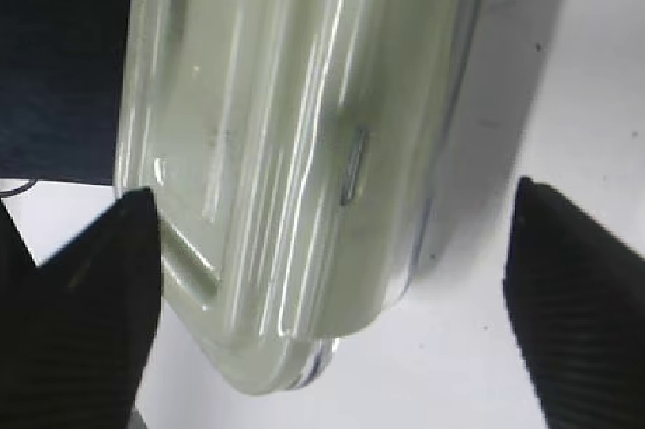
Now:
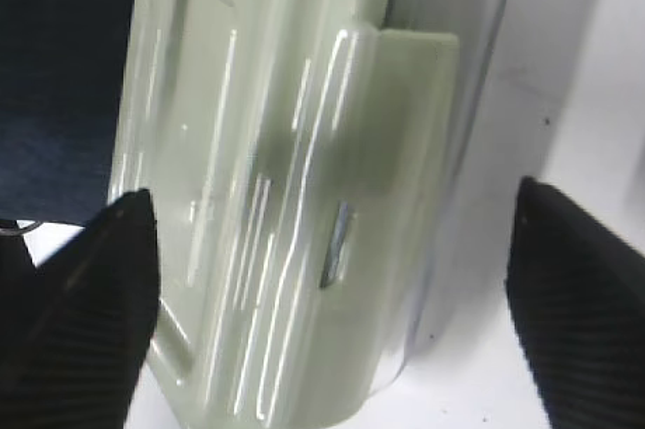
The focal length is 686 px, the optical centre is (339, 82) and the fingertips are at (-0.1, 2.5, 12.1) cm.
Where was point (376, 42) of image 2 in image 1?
out of view
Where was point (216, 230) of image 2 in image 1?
[236, 162]
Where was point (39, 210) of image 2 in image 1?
[38, 169]
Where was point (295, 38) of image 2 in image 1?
out of view
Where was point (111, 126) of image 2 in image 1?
[116, 77]
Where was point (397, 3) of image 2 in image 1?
out of view
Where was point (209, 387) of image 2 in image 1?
[235, 306]
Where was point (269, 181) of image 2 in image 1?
[287, 111]
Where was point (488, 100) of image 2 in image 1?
[480, 31]
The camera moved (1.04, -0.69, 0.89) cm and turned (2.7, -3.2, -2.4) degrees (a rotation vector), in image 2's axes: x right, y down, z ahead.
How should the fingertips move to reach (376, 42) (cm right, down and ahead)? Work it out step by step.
Same point in image 1: out of view, so can't triangulate
Depth ≈ 11.7 cm
Right of the camera = (x - centre x) · depth / focal length = (376 - 339) · 11.7 / 686 = 0.6 cm
Down from the camera = (y - centre y) · depth / focal length = (42 - 82) · 11.7 / 686 = -0.7 cm
From the fingertips = (right, down, depth) - fingertips = (0.6, -0.7, 11.7) - (-0.1, 2.5, 12.1) = (0.7, -3.2, -0.4) cm
Between the fingers? no
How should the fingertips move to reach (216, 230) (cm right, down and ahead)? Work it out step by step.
Same point in image 1: (236, 162)
Lens distortion: small
Without the rotation = (236, 162) rotated by (-2.7, 3.2, 2.4) degrees = (270, 191)
Disparity in x = 270 - 216 = 54 px
Pixels from centre = 270 - 339 = -69 px
Depth = (focal length · move right - pixels from centre · move ahead) / disparity = (686 · 1.04 - (-69) · 0.89) / 54 = (713.44 - (-61.41)) / 54 = 774.85 / 54 = 14.3 cm
Right of the camera = (x - centre x) · depth / focal length = (216 - 339) · 14.3 / 686 = -2.6 cm
Down from the camera = (y - centre y) · depth / focal length = (230 - 82) · 14.3 / 686 = 3.1 cm
From the fingertips = (right, down, depth) - fingertips = (-2.6, 3.1, 14.3) - (-0.1, 2.5, 12.1) = (-2.5, 0.6, 2.2) cm
Between the fingers? no
